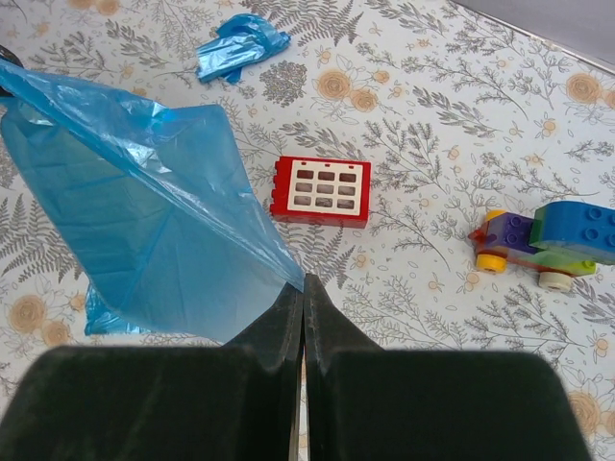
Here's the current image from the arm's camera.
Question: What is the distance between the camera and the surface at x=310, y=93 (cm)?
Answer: 44.8 centimeters

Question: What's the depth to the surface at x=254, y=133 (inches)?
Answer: 17.3 inches

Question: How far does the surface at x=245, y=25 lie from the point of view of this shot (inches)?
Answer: 17.0 inches

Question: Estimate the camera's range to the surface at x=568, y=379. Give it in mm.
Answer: 366 millimeters

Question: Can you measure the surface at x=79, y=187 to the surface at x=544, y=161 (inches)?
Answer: 17.6 inches

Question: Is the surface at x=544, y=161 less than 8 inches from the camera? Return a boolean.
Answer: False

